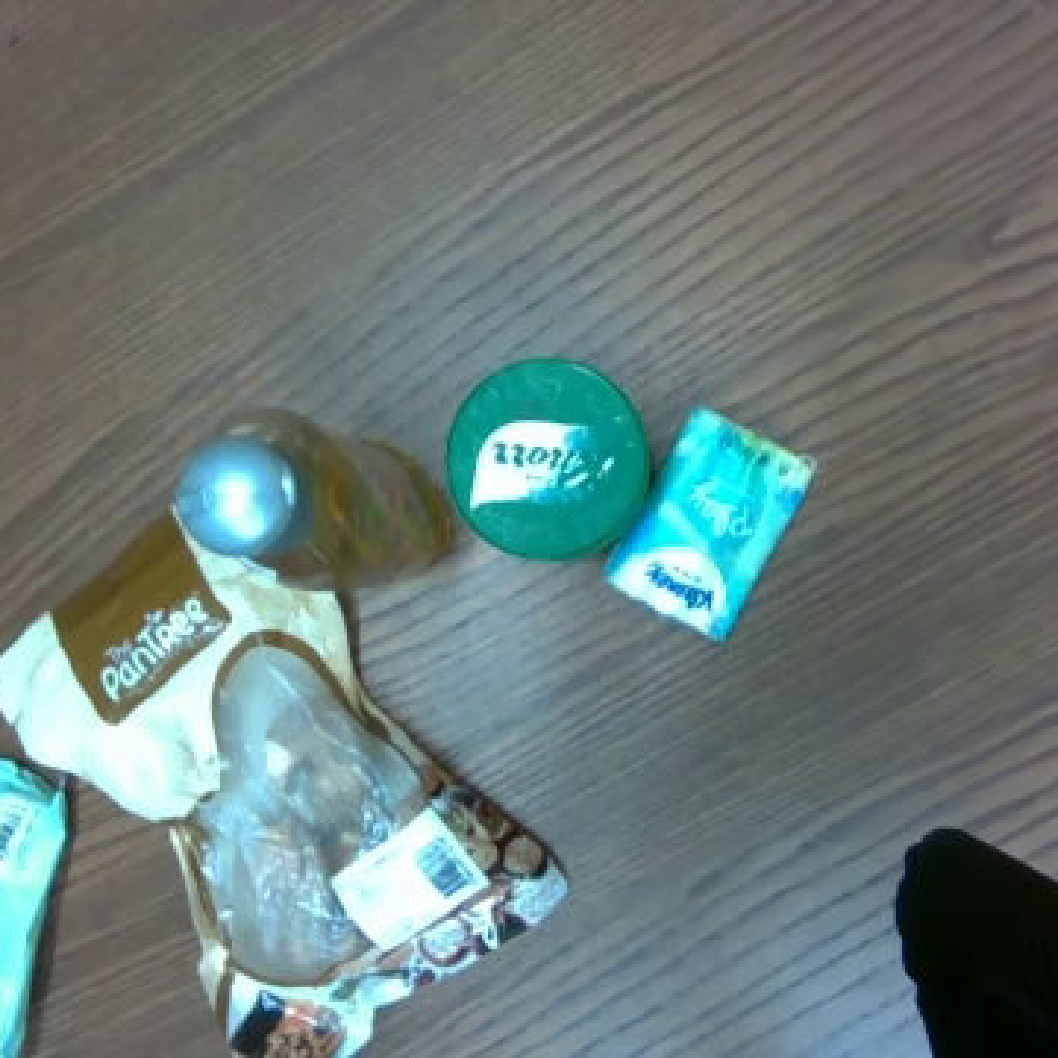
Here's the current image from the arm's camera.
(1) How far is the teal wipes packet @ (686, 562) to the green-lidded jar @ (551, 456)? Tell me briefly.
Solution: ~3.3 in
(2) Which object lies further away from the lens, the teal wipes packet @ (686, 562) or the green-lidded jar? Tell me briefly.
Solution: The teal wipes packet is the more distant one.
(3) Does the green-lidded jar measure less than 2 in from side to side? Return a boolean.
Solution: False
